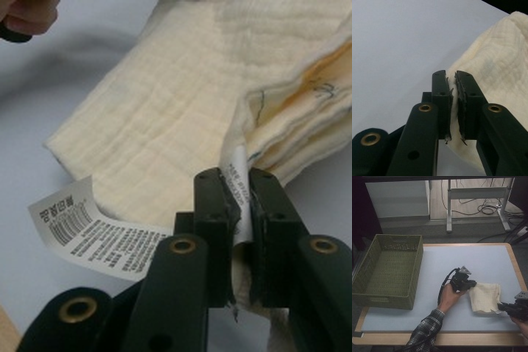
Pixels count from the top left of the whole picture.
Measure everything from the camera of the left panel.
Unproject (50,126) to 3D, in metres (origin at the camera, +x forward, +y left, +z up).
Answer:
(0.224, 0.084, 0.033)

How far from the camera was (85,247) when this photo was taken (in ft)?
0.378

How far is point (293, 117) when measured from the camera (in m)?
0.101

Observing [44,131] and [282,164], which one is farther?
[44,131]

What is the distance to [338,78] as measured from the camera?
107 mm

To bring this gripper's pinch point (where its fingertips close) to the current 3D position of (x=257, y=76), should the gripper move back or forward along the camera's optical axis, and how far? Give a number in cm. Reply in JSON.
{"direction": "forward", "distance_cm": 4.4}

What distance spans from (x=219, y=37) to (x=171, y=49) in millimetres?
29

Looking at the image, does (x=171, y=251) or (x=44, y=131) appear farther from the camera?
(x=44, y=131)

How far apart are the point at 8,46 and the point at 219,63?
229mm

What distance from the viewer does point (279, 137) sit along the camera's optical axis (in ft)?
0.332

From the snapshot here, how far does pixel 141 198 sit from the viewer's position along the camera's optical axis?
151mm

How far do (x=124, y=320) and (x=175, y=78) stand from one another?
143 millimetres

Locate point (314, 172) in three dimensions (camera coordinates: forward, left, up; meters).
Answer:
(0.160, -0.072, 0.002)

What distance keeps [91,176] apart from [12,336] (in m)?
0.093

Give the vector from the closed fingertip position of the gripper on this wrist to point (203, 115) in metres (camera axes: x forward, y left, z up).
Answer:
(0.052, 0.005, 0.038)

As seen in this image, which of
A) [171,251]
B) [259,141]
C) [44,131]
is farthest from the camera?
[44,131]

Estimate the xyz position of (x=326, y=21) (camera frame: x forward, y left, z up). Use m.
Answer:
(0.124, -0.061, 0.063)

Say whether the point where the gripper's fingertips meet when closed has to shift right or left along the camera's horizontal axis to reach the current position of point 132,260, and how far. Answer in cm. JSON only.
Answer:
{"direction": "left", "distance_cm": 3.2}

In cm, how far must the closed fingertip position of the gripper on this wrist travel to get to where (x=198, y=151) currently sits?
4.4

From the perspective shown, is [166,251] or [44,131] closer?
[166,251]

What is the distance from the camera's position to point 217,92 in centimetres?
16.4

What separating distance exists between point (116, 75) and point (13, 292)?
0.130 meters

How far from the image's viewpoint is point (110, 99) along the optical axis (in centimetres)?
18.8

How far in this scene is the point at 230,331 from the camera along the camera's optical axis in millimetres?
124

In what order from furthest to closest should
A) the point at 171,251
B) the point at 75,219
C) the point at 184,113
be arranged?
1. the point at 184,113
2. the point at 75,219
3. the point at 171,251

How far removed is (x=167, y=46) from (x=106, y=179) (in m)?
0.086

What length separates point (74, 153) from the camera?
18.0cm
